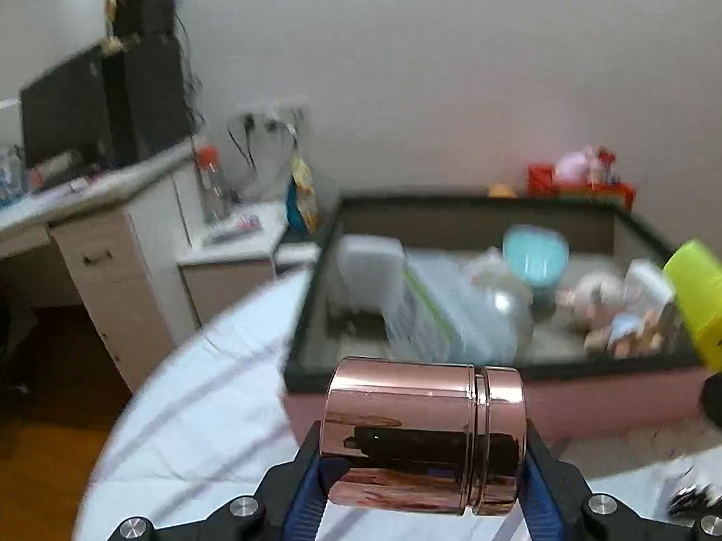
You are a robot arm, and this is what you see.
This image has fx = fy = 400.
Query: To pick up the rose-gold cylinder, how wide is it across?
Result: around 5.0 centimetres
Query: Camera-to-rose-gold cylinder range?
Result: around 9.2 centimetres
